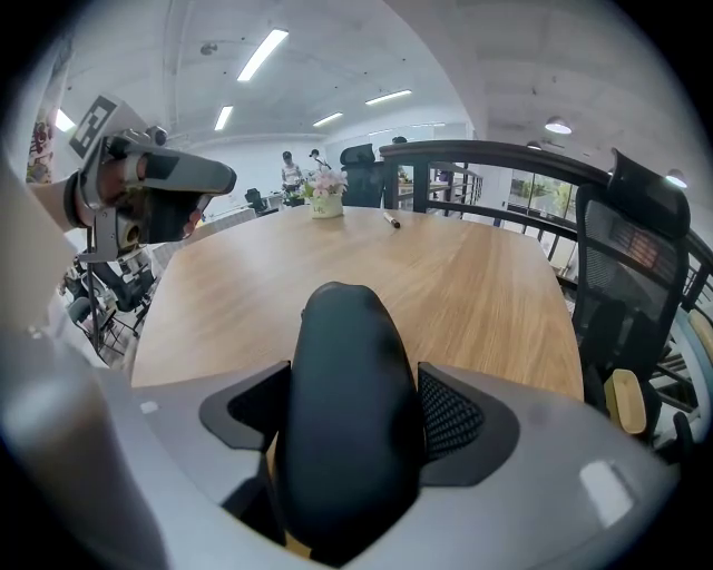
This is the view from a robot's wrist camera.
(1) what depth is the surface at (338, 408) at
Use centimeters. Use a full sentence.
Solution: The range from the camera to the surface at (338, 408) is 7.4 cm.
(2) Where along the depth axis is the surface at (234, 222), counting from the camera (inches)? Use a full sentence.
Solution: Seen from the camera, the surface at (234, 222) lies at a depth of 64.3 in.
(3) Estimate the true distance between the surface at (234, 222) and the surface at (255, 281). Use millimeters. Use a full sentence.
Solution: Taking depth into account, the surface at (234, 222) and the surface at (255, 281) are 1977 mm apart.
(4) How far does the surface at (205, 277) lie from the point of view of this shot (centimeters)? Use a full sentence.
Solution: Looking through the camera, the surface at (205, 277) is about 28.8 cm away.
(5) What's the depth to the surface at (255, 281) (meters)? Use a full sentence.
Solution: From where the picture was taken, the surface at (255, 281) is about 0.255 m away.
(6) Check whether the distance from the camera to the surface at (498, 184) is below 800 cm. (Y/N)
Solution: Y.
